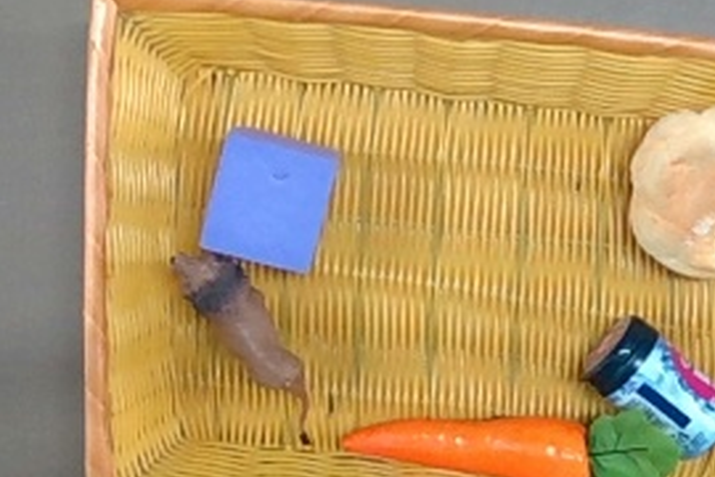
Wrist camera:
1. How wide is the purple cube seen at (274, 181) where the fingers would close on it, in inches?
2.4 inches
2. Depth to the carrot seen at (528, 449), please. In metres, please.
0.584 metres
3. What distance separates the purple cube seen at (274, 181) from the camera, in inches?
20.8 inches
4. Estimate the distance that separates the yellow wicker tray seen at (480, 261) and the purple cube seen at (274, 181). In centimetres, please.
13.4 centimetres
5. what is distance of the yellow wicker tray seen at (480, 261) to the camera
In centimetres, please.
59.7 centimetres
